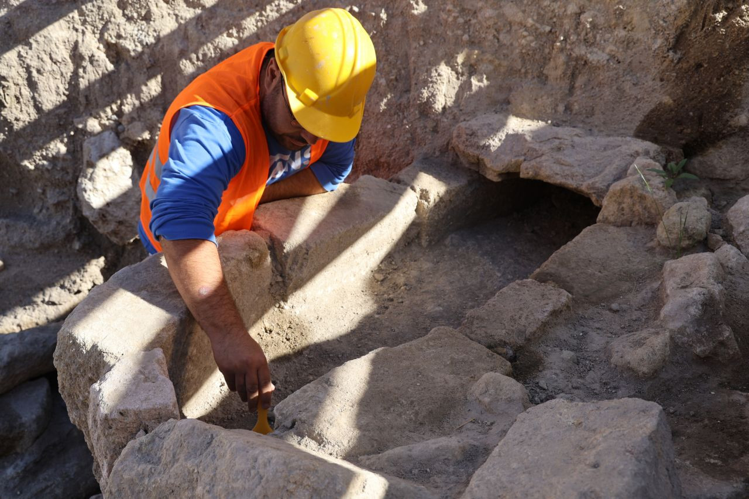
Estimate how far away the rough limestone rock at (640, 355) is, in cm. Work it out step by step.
Opposite edges: (609, 352), (670, 352)
Real size ≈ 19.7 cm
Apparent size = 670 - 609 = 61 px
Focal length ≈ 640 px
Distance = focal length · real size / apparent size = 640 · 19.7 / 61 = 206.7 cm
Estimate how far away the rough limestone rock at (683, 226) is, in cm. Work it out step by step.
Opposite edges: (657, 225), (711, 225)
Real size ≈ 21.6 cm
Apparent size = 711 - 657 = 54 px
Distance = focal length · real size / apparent size = 640 · 21.6 / 54 = 256.0 cm
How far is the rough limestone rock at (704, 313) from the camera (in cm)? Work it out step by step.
Opposite edges: (697, 253), (719, 360)
Real size ≈ 36.6 cm
Apparent size = √((719 - 697)² + (360 - 253)²) = 109 px
Distance = focal length · real size / apparent size = 640 · 36.6 / 109 = 214.9 cm
